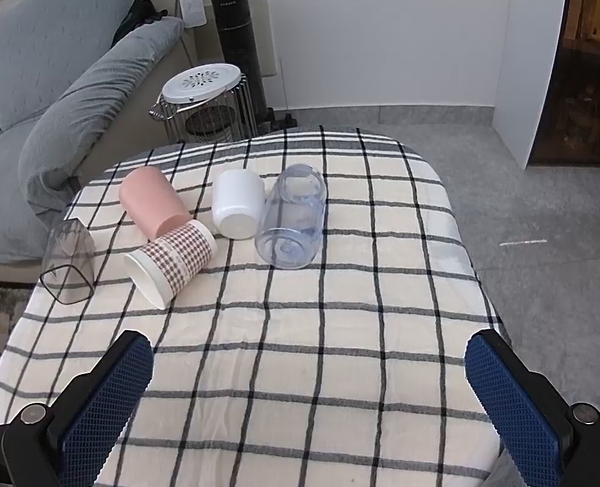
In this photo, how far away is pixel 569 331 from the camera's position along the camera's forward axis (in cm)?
80.0

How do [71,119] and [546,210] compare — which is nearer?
[71,119]

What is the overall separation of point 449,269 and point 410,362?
0.410 feet

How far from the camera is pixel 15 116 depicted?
1.078 meters

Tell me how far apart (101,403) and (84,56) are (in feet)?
4.130

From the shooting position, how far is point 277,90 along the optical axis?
1.431 m

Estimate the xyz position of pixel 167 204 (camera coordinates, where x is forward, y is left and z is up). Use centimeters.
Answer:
(44.0, 16.3, 4.7)

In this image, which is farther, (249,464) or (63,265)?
(63,265)

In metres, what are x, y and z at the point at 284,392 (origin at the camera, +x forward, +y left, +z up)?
(0.329, 0.015, -0.139)

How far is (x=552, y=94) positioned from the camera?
1009 millimetres

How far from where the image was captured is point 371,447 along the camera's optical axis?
0.934ft

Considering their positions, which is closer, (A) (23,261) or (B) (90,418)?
(B) (90,418)

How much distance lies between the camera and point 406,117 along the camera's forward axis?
148.1 cm

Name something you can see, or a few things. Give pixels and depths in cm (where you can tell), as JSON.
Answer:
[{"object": "checked paper cup", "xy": [170, 263], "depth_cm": 38.1}, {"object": "white cup", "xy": [237, 203], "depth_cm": 42.7}, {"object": "clear bluish cup", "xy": [292, 215]}, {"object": "smoky clear square cup", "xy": [68, 261]}, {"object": "pink cup", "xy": [152, 202], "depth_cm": 44.0}]

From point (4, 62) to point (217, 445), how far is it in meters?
1.523

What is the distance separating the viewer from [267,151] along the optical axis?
587mm

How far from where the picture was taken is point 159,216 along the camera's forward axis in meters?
0.428

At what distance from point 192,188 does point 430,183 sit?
34.8cm
